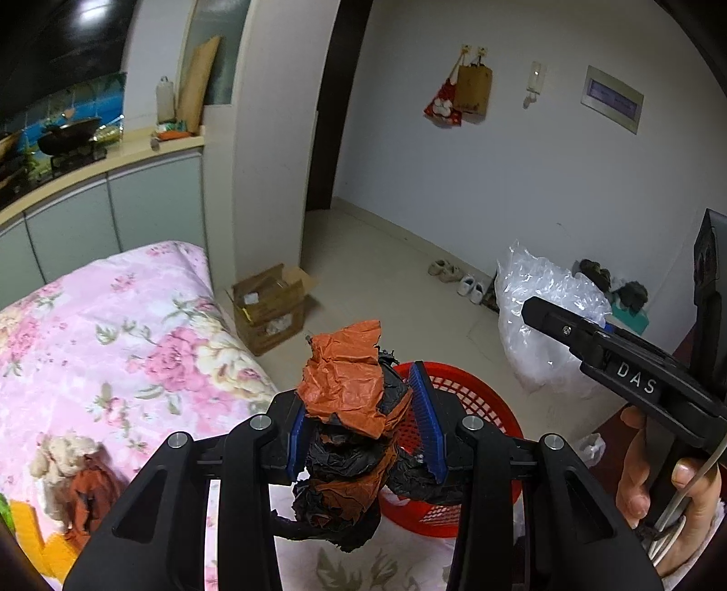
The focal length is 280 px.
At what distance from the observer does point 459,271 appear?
180.6 cm

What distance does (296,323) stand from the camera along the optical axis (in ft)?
3.82

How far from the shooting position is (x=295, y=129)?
0.80 meters

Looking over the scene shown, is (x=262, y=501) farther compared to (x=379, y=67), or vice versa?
(x=379, y=67)

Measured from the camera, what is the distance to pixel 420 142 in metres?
1.69

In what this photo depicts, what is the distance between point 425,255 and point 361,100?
1.34 m

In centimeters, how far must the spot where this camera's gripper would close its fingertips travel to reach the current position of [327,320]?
119.6

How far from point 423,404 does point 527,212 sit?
1.78 metres

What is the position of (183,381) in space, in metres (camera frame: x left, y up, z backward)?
(0.170, -0.075, -0.219)

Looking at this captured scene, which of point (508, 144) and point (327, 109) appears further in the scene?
point (327, 109)

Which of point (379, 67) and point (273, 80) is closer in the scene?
point (273, 80)

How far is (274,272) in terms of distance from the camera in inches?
43.73

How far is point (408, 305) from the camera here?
1518 millimetres

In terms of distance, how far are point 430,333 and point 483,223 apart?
0.87m

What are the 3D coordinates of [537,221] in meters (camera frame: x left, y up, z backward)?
(-1.072, 0.497, -1.434)

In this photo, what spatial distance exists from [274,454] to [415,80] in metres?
2.13

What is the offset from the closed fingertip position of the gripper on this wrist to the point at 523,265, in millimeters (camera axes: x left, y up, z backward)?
(-109, 60, -36)

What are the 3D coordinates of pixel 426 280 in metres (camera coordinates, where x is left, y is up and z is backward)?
(-0.405, 0.138, -1.747)

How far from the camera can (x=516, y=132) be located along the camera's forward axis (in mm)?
1258

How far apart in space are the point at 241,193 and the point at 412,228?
149.2 centimetres

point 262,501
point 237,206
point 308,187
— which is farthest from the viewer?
point 308,187

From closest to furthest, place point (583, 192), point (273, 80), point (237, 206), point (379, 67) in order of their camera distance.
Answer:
point (273, 80)
point (237, 206)
point (583, 192)
point (379, 67)

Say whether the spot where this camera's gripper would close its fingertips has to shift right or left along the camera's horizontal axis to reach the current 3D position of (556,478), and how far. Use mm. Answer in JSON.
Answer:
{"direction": "right", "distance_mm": 48}

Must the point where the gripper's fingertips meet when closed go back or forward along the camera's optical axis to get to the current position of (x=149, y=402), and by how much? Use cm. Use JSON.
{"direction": "forward", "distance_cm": 5.7}

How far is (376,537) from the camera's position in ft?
0.51

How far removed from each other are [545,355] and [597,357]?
0.06m

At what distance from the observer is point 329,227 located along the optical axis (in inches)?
81.82
